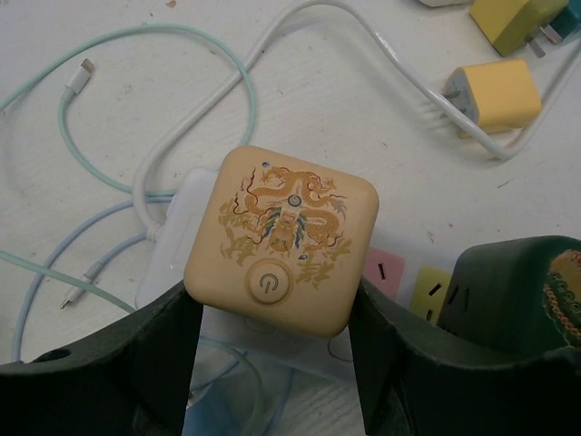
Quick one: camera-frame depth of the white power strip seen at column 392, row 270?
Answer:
around 8.0 in
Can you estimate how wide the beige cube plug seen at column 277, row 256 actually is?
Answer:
around 2.1 in
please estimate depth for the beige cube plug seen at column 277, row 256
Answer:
around 4.4 in
